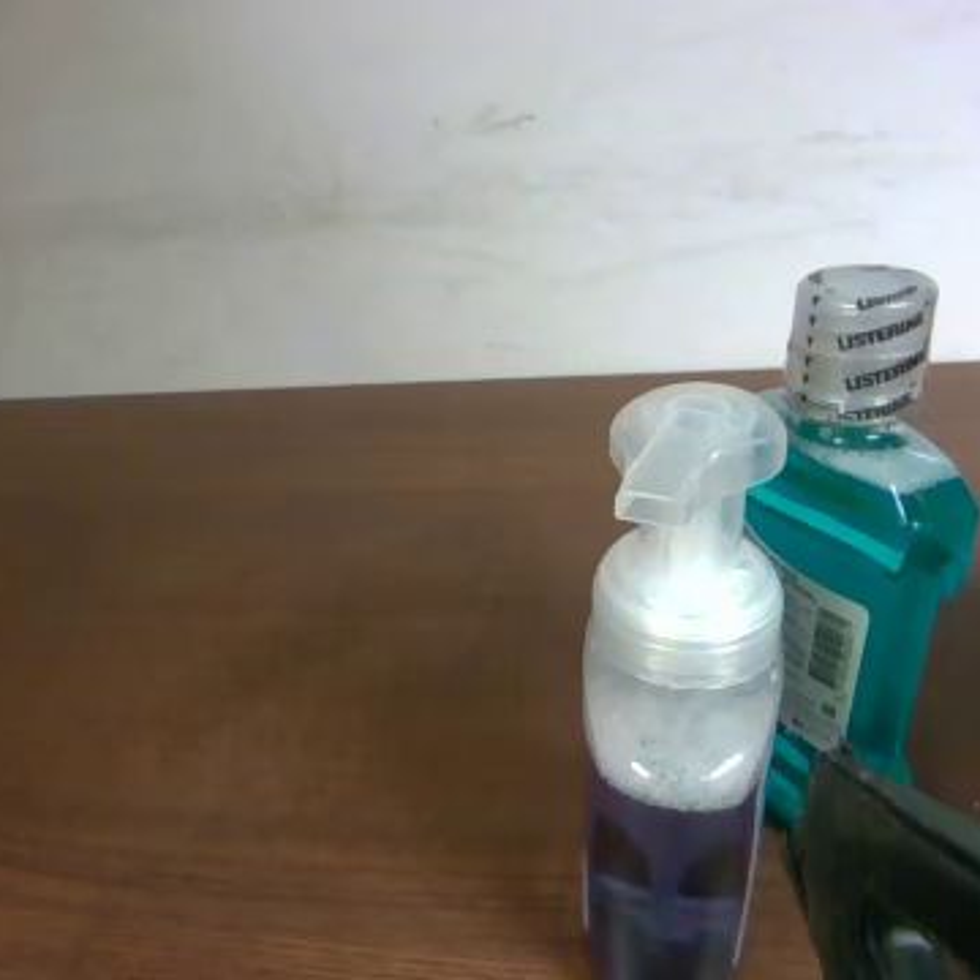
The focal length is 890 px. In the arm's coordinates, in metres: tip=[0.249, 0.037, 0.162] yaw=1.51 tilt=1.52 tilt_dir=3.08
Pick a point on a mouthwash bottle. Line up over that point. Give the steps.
Mouthwash bottle: pixel (864, 583)
Going straight down, the gripper lands: below the picture
Gap right in the picture ≈ 0.119 m
Gap up in the picture ≈ 0.118 m
Picture right, in the arm's axes = (cos(yaw), sin(yaw)) = (cos(1.51), sin(1.51)) = (0.061, 0.998)
Picture up, in the arm's axes = (-sin(yaw), cos(yaw)) = (-0.998, 0.061)
Move = gap right × picture right + gap up × picture up = 0.119 × (0.061, 0.998) + 0.118 × (-0.998, 0.061) = (-0.111, 0.126) m
New position = tip + move = (0.249, 0.037) + (-0.111, 0.126) = (0.138, 0.163) m
Length of the move = √((-0.111)² + 0.126²) = 0.168 m
Lined up to begin with (within 0.02 m)? 0.168 ≥ 0.02, so no
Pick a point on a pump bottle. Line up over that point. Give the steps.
Pump bottle: pixel (679, 736)
Going straight down, the gripper lands: below the picture
Gap right in the picture ≈ 0.060 m
Gap up in the picture ≈ 0.077 m
Picture right, in the arm's axes = (cos(yaw), sin(yaw)) = (cos(1.51), sin(1.51)) = (0.061, 0.998)
Picture up, in the arm's axes = (-sin(yaw), cos(yaw)) = (-0.998, 0.061)
Move = gap right × picture right + gap up × picture up = 0.060 × (0.061, 0.998) + 0.077 × (-0.998, 0.061) = (-0.073, 0.065) m
New position = tip + move = (0.249, 0.037) + (-0.073, 0.065) = (0.176, 0.102) m
Length of the move = √((-0.073)² + 0.065²) = 0.098 m
Lined up to begin with (within 0.02 m)? 0.098 ≥ 0.02, so no
